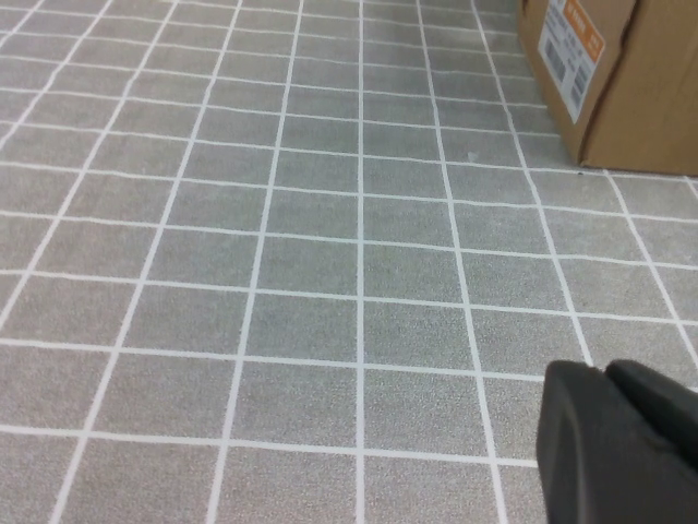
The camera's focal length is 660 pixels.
I need to know which of the spot at pixel (490, 126) and the spot at pixel (446, 465) is farther from the camera.
Answer:
The spot at pixel (490, 126).
The spot at pixel (544, 121) closer than 80 centimetres to the lens?
Answer:
Yep.
Which has the lower depth value, the spot at pixel (101, 110) or the spot at pixel (693, 356)?
Answer:
The spot at pixel (693, 356).
Distance from camera to the spot at pixel (319, 338): does it exceed 16 centimetres?
Answer:
Yep.
Camera-to-spot at pixel (220, 213) range (cm)?
Answer:
33.4 centimetres.
Distance of the spot at pixel (446, 465) relative to the spot at pixel (220, 213) (cm)?
Answer:
17.0 centimetres.
Estimate, in the real 3D scene, the distance from the spot at pixel (490, 126) to the spot at pixel (693, 356). I need it in cm.
Answer:
19.6 centimetres.
